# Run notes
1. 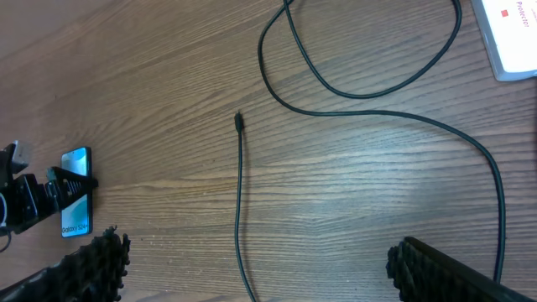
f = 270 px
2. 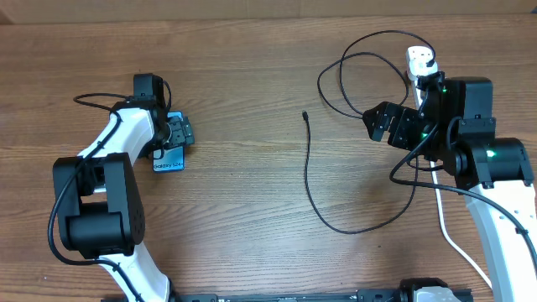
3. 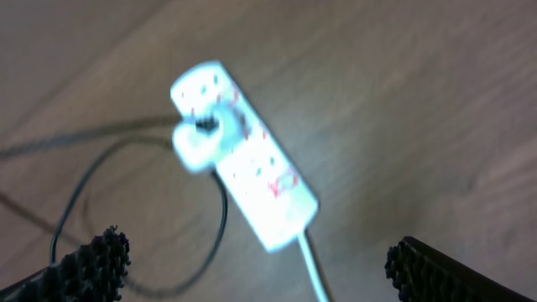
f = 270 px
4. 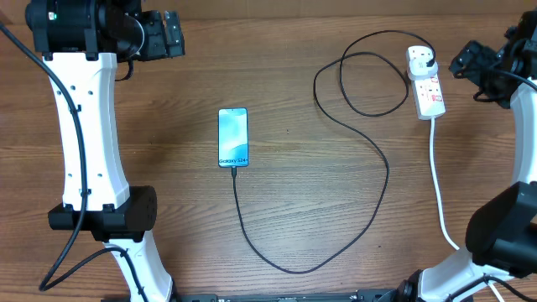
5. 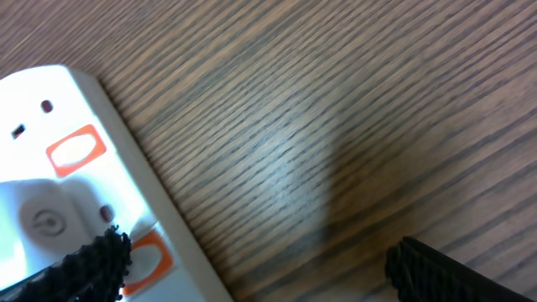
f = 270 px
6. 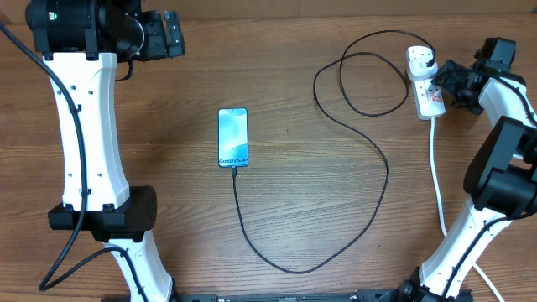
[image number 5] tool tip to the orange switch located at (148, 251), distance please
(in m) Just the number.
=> 0.048
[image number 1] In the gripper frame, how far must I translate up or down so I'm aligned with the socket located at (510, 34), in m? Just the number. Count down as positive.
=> -0.065
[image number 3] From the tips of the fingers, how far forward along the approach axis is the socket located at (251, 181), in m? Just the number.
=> 0.165
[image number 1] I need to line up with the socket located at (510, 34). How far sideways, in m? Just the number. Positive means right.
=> 0.226
